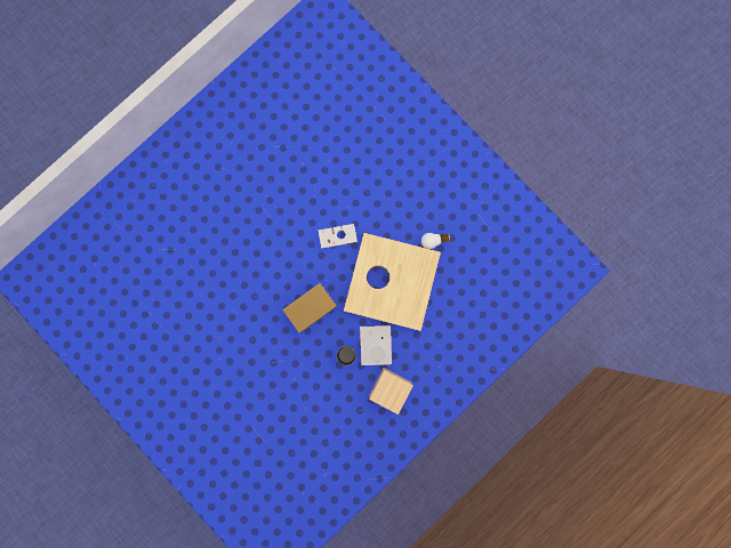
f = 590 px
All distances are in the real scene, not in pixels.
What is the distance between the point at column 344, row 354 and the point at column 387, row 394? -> 4.4 inches
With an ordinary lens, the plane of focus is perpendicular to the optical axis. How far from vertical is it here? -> 86°
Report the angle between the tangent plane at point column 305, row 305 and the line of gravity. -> 90°
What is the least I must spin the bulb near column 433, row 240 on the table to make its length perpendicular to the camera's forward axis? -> 11°
